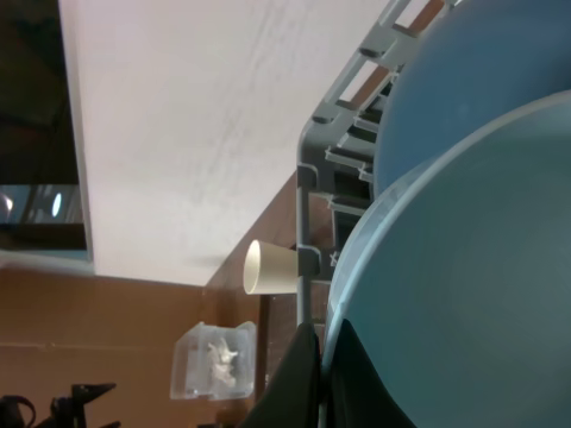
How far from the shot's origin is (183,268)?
4.044 ft

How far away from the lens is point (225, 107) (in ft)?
1.901

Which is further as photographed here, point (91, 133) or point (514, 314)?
point (91, 133)

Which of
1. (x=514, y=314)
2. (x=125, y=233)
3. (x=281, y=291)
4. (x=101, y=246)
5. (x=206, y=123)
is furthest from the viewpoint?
(x=101, y=246)

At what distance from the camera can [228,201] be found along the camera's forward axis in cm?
83.7

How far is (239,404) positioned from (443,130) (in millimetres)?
742

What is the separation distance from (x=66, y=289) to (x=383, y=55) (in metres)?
1.268

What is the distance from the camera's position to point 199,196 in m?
0.821

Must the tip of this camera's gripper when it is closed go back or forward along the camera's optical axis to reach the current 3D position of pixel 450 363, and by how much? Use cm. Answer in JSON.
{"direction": "forward", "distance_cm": 3.5}

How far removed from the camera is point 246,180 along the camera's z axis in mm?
755

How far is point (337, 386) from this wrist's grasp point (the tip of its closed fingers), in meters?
0.030

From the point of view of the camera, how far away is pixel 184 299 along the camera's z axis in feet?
4.507

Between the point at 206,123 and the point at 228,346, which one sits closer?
the point at 206,123

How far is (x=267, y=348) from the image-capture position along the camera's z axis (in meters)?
0.681

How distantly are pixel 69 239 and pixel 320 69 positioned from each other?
3.266 ft

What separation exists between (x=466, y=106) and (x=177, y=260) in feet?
3.595

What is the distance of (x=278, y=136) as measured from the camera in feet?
2.068

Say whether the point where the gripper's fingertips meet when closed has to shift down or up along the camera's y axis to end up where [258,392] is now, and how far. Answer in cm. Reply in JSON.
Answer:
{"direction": "down", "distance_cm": 27.7}

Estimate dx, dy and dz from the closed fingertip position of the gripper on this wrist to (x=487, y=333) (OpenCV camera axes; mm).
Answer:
(63, 8, 35)

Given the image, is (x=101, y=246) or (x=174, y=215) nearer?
(x=174, y=215)

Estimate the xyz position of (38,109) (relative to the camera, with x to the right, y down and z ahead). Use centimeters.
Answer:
(-82.9, -35.2, 136.5)

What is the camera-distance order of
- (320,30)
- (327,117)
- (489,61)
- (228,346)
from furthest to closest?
(228,346)
(320,30)
(327,117)
(489,61)

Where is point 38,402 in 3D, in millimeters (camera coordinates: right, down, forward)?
(-671, 515, 1108)

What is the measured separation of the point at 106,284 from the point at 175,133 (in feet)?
2.835

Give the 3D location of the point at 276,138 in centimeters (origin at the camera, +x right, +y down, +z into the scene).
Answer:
(-1.3, -12.4, 63.7)

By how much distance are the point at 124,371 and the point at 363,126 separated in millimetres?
1145

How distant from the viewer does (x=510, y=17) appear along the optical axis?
0.162m
